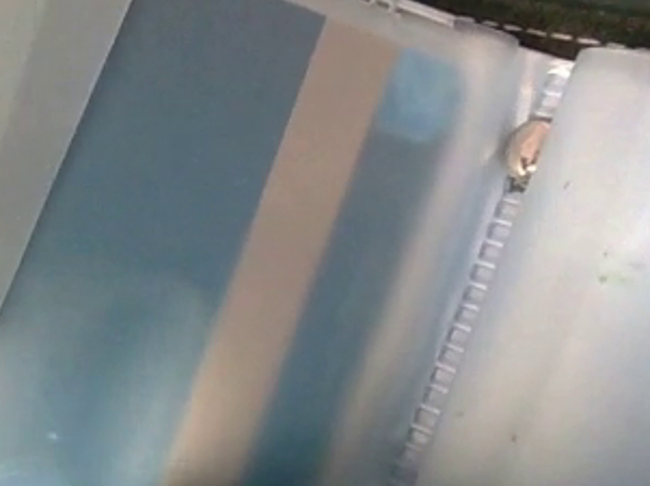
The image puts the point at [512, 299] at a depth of 9 centimeters.
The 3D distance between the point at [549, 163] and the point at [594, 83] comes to 1 centimeter.
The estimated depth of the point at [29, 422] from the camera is 9 centimeters.
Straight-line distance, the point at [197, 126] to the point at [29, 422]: 4 centimeters.
